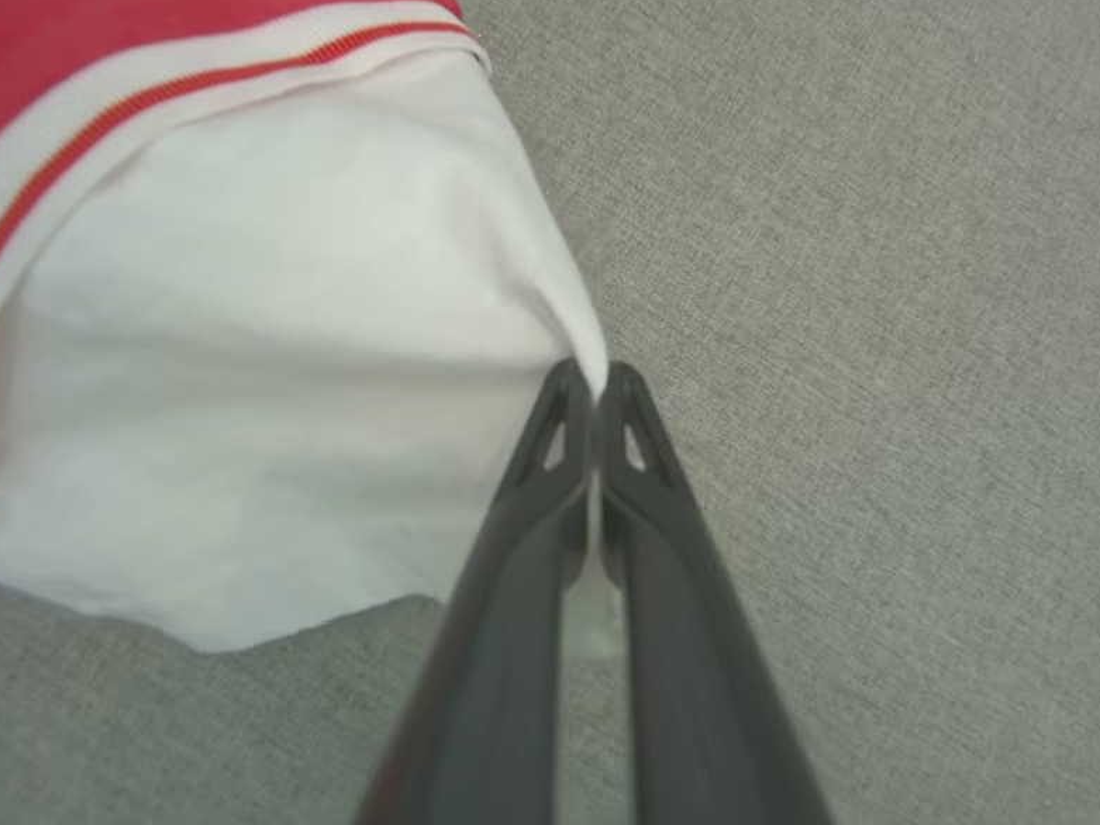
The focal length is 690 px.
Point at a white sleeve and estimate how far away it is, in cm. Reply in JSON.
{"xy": [296, 313], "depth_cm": 10.9}
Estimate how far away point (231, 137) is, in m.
0.11
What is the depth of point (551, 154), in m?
0.17
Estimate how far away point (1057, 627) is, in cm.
17.6
